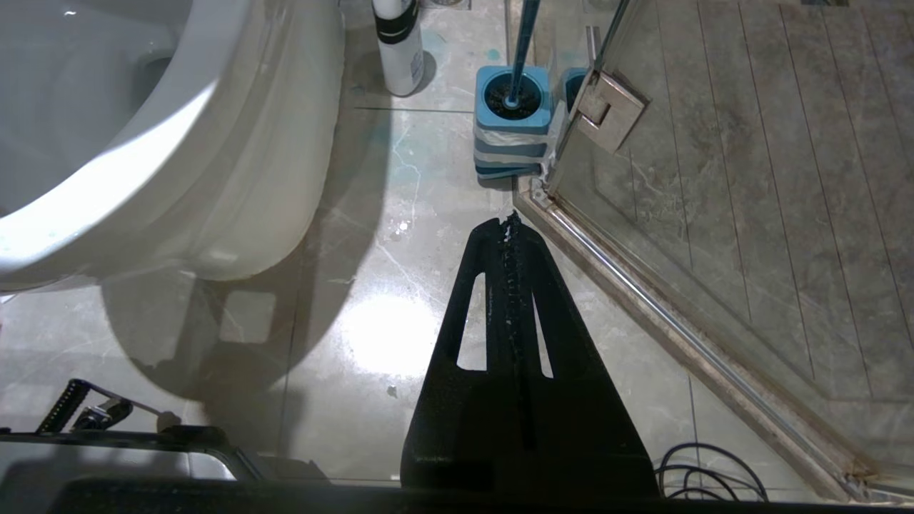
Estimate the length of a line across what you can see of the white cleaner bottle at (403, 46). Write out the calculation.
True size ≈ 6.9 cm
Opposite edges: (379, 49), (422, 45)
Size in pixels = √((422 - 379)² + (49 - 45)²) = 43 px
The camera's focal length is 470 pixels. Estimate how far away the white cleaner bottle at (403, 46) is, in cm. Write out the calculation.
Depth = focal length × true size / size in pixels = 470 × 6.9 / 43 = 75.4 cm
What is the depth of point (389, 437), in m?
0.622
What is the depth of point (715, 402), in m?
0.636
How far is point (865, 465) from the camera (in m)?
0.570
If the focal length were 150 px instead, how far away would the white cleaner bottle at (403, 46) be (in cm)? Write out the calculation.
Depth = focal length × true size / size in pixels = 150 × 6.9 / 43 = 24.1 cm
